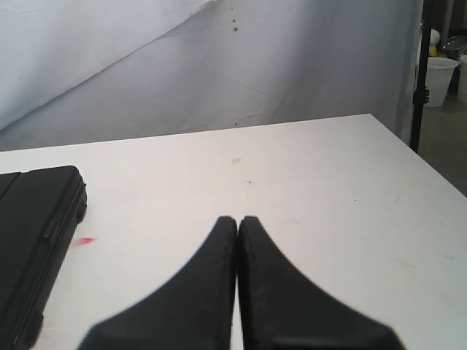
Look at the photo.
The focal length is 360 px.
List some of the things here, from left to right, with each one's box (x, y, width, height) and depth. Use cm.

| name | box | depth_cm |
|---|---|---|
| black plastic case | [0, 166, 87, 184] | 40.6 |
| black metal pole | [409, 0, 24, 152] | 99.3 |
| white plastic bucket | [426, 58, 32, 49] | 284.0 |
| white plastic bucket | [458, 55, 9, 49] | 301.5 |

